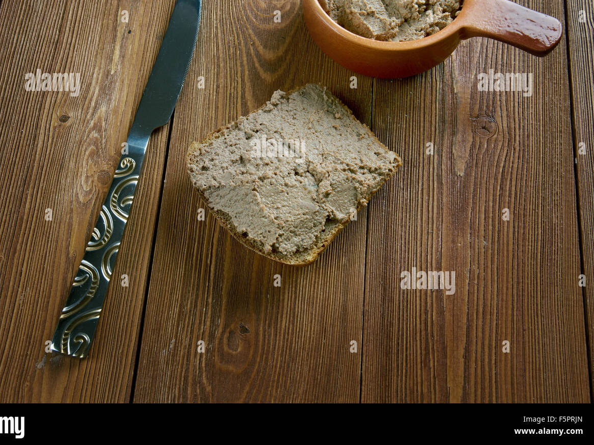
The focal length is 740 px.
Before I pick it up, is the slice of bread at pixel (291, 173) wider than 20 cm?
No.
how wide the ornate metal handle at pixel (99, 259) is in centimeters? Tell me briefly.
1.7 cm, roughly.
Please tell me the depth of the terracotta dish at pixel (440, 42) as seen from the camera. I need it in centimeters. Tell me briefly.
Somewhere near 39.2 cm.
